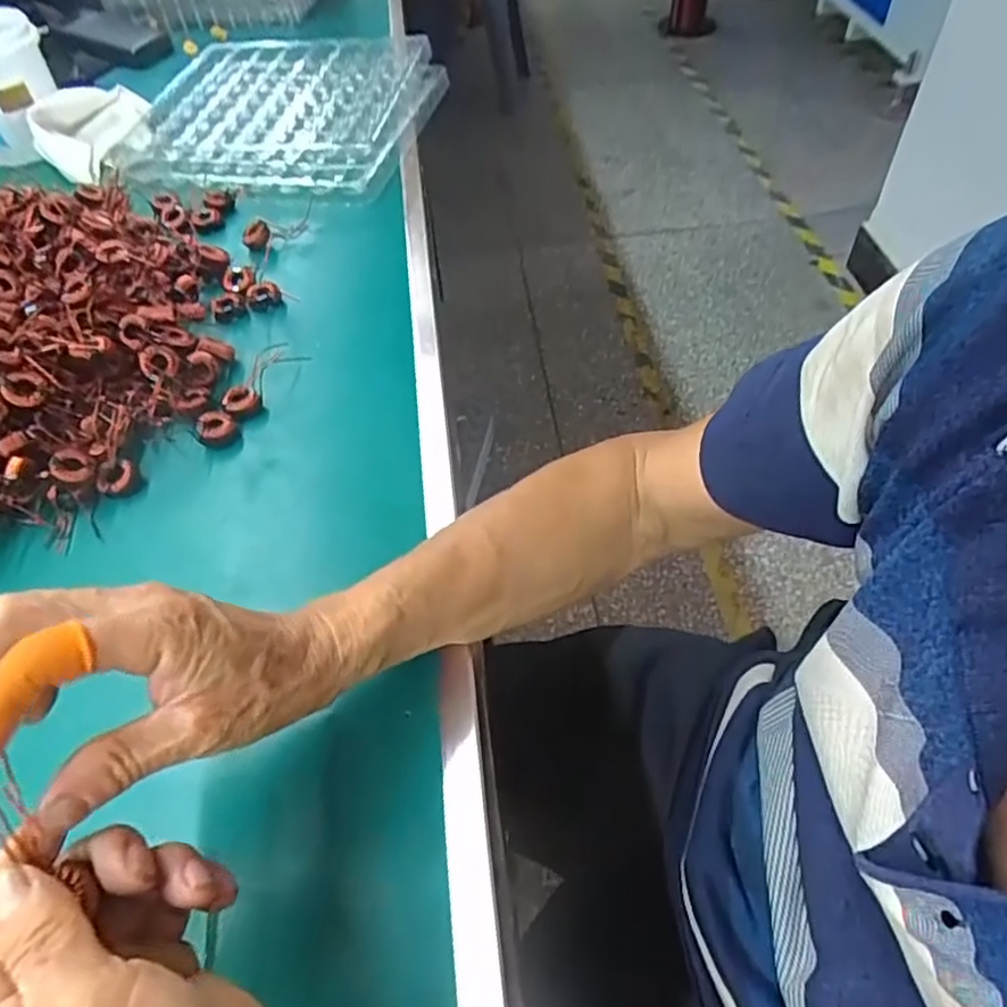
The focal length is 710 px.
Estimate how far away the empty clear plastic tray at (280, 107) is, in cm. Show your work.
Endpoints: (139, 125), (431, 115)
Actual size: about 32.8 cm
Apparent size = sqrt((431 - 139)^2 + (125 - 115)^2) = 292 px
Distance = focal length * actual size / apparent size = 710 * 32.8 / 292 = 79.8 cm
